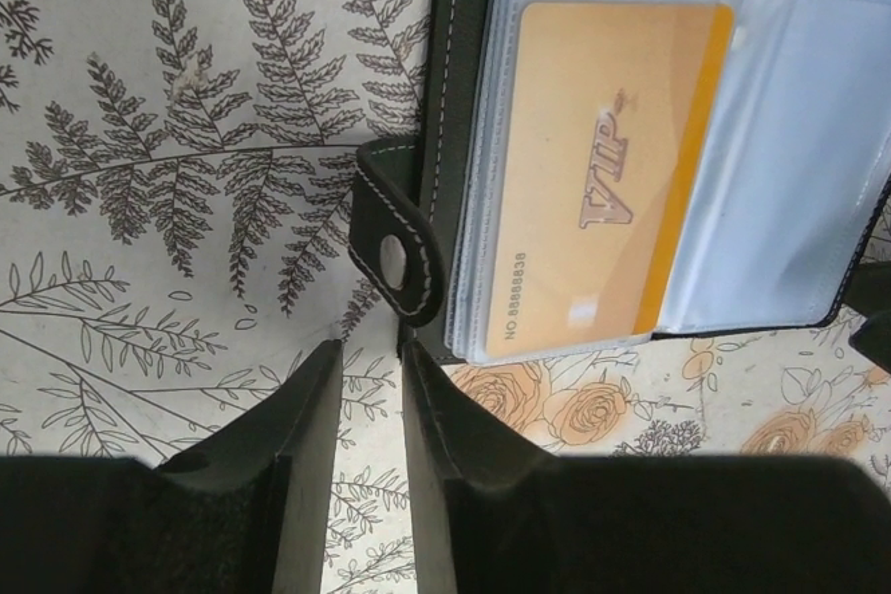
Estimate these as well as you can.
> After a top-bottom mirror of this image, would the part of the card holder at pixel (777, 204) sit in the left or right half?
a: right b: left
a
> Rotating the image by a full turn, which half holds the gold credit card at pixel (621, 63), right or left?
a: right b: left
a
